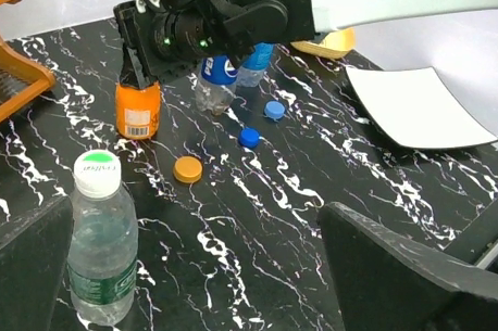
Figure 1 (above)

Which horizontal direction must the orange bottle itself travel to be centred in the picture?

right

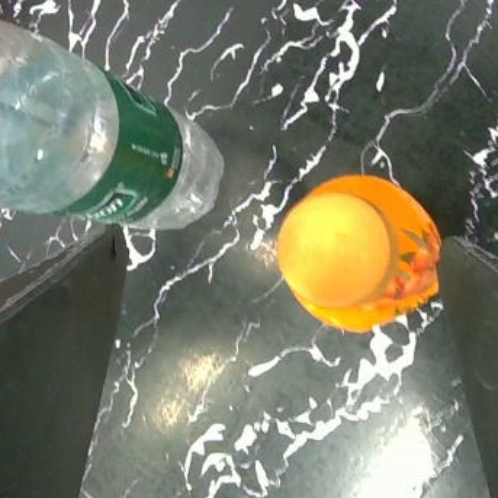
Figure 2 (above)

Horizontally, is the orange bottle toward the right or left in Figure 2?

right

